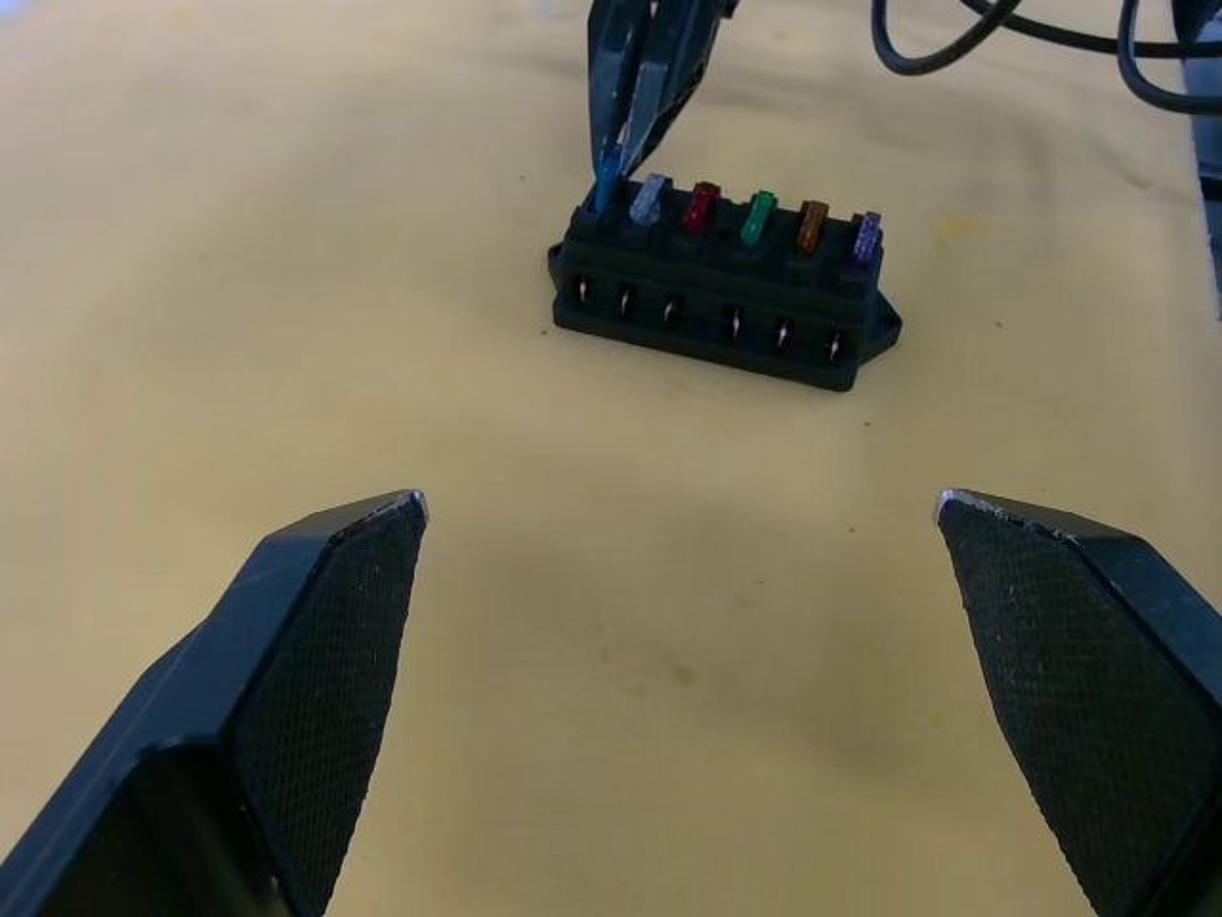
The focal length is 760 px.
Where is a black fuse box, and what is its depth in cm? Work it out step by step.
Position in the image: (774, 310)
Edge pixels: (560, 244), (895, 311)
Size in pixels = sqrt((895 - 560)^2 + (311 - 244)^2) = 342 px
Real size ≈ 10.5 cm
Distance from the camera = focal length * real size / size in pixels = 760 * 10.5 / 342 = 23.3 cm
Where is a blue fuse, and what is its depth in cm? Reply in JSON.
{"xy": [646, 209], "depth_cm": 21.6}
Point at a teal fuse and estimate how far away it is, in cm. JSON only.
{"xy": [766, 201], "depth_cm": 21.2}
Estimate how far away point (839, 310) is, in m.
0.212
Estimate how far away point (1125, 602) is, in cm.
6.8
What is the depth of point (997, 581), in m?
0.089
